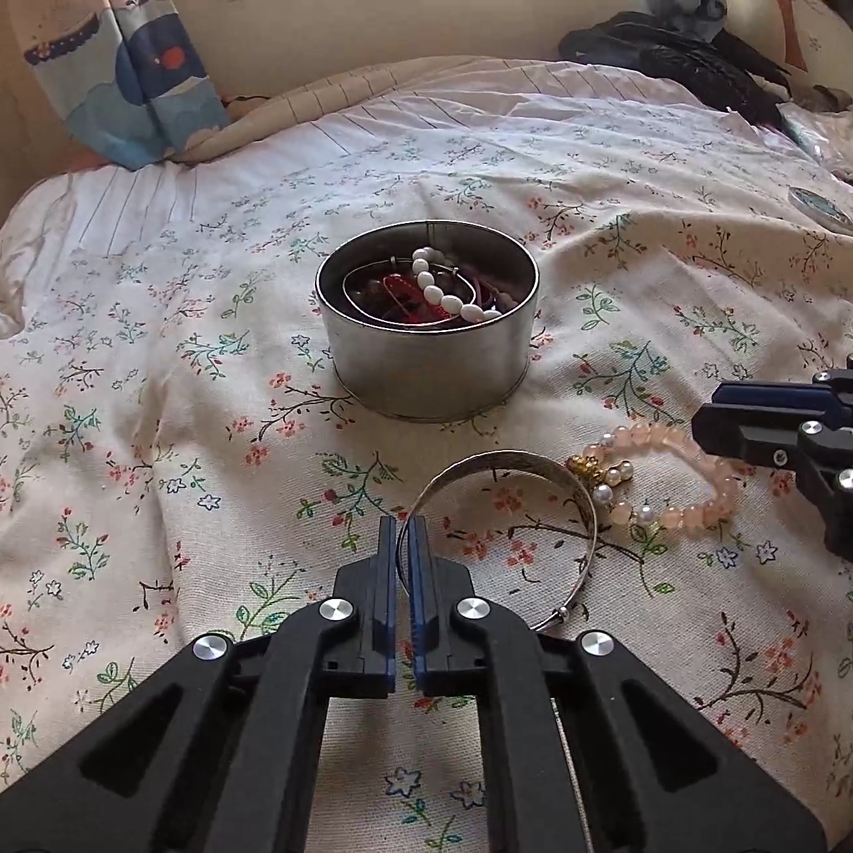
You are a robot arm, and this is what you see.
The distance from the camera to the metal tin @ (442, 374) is 0.153 m.
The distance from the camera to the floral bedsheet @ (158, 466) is 0.171 m.
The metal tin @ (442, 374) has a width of 0.084 m.
